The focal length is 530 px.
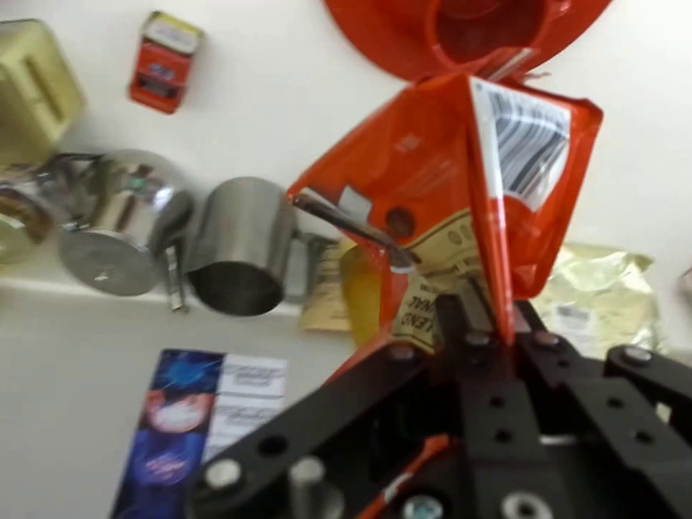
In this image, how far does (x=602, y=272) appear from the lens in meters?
0.64

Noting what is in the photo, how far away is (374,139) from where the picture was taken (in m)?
0.15

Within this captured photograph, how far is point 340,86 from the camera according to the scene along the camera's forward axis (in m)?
0.51

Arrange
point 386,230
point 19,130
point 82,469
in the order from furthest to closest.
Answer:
1. point 82,469
2. point 19,130
3. point 386,230

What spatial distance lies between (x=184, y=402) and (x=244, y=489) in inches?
20.99

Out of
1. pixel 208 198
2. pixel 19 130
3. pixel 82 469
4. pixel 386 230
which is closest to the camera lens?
pixel 386 230

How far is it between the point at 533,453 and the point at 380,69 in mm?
463

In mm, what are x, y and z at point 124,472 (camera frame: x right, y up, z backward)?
(-215, -208, -532)

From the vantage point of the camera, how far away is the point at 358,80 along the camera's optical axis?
1.670 feet

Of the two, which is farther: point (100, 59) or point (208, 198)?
point (208, 198)

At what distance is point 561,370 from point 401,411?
1.44 inches

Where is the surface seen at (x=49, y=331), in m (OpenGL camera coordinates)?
(-0.323, -0.079, -0.603)

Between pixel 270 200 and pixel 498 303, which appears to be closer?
pixel 498 303

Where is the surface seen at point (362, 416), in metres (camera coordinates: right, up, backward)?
(0.003, -0.030, -0.101)

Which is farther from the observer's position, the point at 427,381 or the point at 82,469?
the point at 82,469

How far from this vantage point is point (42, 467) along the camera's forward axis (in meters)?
0.52

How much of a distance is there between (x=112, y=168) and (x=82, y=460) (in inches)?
11.34

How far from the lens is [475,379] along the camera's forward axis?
0.347 ft

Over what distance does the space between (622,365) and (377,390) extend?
0.06 meters

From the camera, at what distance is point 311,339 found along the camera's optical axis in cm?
64.5

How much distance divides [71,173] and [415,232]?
490 mm

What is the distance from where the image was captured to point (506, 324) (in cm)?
13.1

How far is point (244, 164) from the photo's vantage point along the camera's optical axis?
59.1 centimetres
